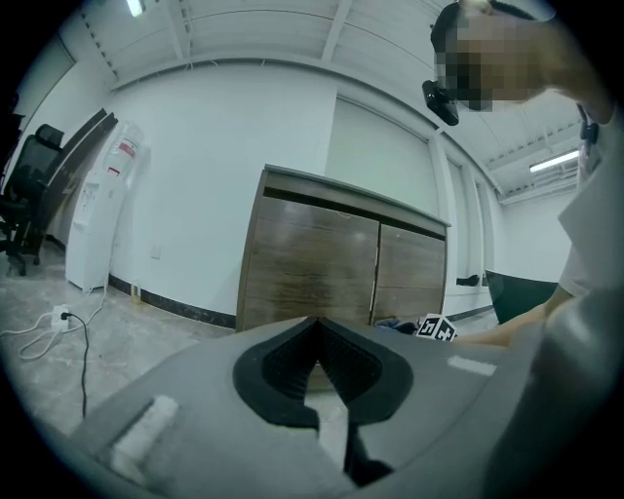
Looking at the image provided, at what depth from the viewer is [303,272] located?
37.8cm

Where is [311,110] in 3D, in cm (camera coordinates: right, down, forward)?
(-1.3, -120.6, 103.6)

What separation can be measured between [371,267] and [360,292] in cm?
8.5

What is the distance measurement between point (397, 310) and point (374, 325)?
0.321ft

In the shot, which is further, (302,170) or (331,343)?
(302,170)

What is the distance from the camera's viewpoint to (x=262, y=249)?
35.7cm

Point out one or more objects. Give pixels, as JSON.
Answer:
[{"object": "white appliance", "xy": [97, 213]}]

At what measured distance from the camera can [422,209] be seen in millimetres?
1424

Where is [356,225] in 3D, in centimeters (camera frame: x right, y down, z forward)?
(12.9, -6.0, 42.6)

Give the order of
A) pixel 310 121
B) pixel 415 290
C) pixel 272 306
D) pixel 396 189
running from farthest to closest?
pixel 396 189 > pixel 310 121 > pixel 415 290 > pixel 272 306

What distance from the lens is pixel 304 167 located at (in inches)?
38.40

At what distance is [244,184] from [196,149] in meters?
0.53

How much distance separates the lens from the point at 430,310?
467 mm

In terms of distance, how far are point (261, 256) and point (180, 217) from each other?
86.3 cm

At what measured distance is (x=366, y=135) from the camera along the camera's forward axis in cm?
134.3

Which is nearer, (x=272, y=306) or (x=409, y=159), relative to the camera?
(x=272, y=306)

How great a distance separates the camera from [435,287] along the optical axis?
18.91 inches

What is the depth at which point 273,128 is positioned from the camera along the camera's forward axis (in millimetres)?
946
